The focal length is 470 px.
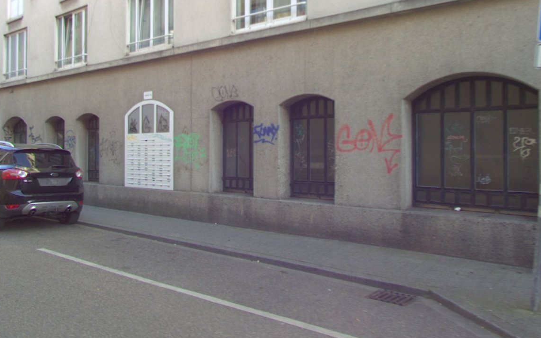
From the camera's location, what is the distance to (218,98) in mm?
9212

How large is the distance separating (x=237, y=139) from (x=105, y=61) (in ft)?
13.9

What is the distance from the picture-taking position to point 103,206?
11580mm

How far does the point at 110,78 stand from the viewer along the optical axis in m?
11.4

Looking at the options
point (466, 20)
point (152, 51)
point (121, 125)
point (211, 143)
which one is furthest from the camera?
point (121, 125)

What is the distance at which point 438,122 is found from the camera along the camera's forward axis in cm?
867

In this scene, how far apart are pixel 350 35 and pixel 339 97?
3.19ft

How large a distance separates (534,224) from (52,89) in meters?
12.1

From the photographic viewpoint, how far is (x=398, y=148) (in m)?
7.15

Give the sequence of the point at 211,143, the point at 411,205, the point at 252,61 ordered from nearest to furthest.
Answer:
the point at 411,205, the point at 252,61, the point at 211,143

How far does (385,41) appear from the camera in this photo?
7191 mm

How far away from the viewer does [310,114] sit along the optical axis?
27.8 ft

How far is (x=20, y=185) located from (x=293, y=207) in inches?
196

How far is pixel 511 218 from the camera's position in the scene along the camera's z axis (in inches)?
249

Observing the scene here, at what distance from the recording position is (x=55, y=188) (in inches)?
347

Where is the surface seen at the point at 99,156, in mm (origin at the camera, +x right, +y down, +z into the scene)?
(-4624, -318, 12420)

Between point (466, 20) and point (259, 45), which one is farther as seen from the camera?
point (259, 45)

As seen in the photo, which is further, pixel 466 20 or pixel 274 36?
pixel 274 36

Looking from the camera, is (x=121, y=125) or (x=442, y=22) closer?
(x=442, y=22)

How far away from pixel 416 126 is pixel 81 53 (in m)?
9.57

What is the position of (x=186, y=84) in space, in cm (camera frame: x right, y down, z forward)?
(-179, -175, 978)

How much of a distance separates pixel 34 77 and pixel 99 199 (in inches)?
190

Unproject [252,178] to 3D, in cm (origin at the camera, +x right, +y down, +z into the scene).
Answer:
(-41, 21, 1070)
